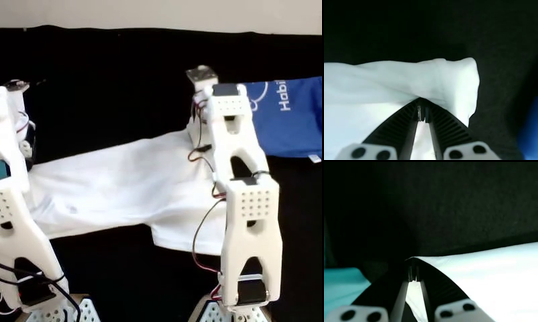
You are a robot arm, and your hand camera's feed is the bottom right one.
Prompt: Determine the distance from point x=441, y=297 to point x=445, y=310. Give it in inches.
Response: 0.5in

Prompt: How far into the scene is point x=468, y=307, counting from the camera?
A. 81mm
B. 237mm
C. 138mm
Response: A

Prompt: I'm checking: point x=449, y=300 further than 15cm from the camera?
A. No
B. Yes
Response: A

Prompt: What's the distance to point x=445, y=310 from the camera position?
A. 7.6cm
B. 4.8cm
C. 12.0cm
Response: A

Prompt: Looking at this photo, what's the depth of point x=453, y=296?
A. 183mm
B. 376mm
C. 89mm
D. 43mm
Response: C

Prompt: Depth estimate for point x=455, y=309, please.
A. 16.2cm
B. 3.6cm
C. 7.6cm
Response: C

